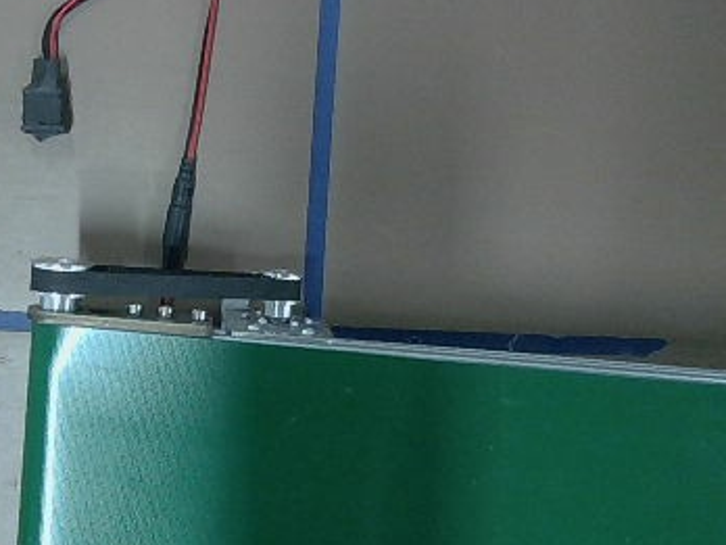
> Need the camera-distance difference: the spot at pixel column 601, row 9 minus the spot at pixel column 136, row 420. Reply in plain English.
Approximately 87 mm.
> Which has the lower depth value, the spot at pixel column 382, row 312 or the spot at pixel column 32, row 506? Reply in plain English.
The spot at pixel column 32, row 506, I think.
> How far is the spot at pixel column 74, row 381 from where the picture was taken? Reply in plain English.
It's about 410 mm away.
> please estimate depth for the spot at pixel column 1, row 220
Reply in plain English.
Looks like 472 mm.
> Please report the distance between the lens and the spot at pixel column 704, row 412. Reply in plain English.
457 mm or so.
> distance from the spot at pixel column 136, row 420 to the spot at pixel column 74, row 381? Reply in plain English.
It comes to 32 mm.
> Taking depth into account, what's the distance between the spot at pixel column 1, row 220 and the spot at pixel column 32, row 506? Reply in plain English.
That's roughly 146 mm.
